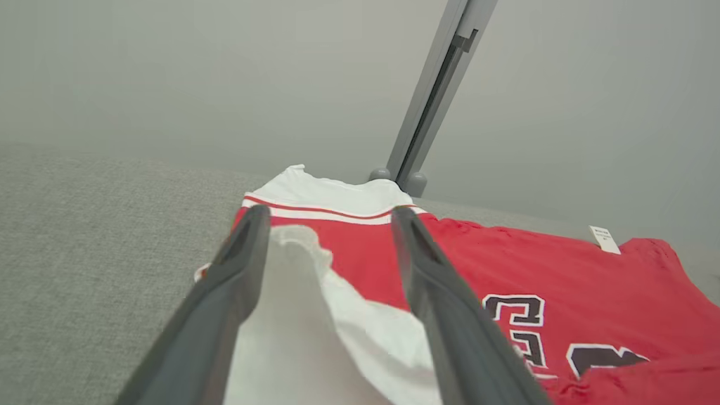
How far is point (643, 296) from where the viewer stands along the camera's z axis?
302 mm

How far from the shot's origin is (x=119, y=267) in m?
0.195

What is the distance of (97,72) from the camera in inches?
18.84

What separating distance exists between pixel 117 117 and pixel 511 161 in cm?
71.6

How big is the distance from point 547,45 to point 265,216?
62.9 cm

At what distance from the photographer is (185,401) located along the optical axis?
0.055 metres

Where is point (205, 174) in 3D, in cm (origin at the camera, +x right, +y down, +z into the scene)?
(-13.8, -2.6, 30.2)

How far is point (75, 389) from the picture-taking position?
140 mm

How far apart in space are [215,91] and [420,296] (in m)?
0.539

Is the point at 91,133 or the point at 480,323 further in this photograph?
the point at 91,133

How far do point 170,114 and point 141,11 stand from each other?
153 mm

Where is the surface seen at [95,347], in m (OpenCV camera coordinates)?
(-0.125, 0.069, 0.155)

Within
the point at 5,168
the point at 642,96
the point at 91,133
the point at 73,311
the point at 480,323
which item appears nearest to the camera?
the point at 480,323

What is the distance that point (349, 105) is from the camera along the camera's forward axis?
0.574 metres

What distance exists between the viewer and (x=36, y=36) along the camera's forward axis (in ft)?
1.433

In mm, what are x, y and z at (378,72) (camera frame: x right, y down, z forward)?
(31, -211, 545)

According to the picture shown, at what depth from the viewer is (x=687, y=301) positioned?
1.028ft

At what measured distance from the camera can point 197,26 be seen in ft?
1.520

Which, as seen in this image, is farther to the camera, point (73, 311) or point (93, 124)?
point (93, 124)

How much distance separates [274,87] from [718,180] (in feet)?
3.439

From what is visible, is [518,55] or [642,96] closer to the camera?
[518,55]

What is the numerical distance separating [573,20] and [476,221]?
0.418 m

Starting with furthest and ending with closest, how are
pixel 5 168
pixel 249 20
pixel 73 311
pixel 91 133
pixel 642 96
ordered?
1. pixel 642 96
2. pixel 91 133
3. pixel 249 20
4. pixel 5 168
5. pixel 73 311
